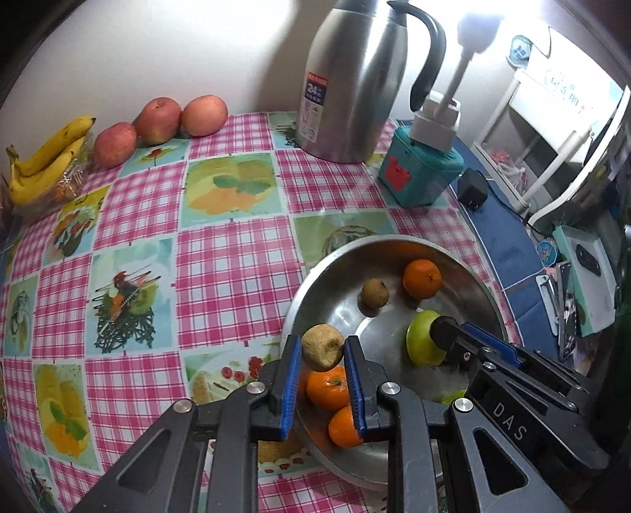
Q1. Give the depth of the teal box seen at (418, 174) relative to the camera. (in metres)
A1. 0.239 m.

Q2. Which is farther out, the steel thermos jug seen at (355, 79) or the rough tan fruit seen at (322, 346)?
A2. The steel thermos jug.

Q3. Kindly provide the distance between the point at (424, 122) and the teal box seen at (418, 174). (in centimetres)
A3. 6.2 cm.

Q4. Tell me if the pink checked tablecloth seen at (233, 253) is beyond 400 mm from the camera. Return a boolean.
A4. False

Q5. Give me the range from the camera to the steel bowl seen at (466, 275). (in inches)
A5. 8.9 in.

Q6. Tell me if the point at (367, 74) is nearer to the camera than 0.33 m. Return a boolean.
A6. True

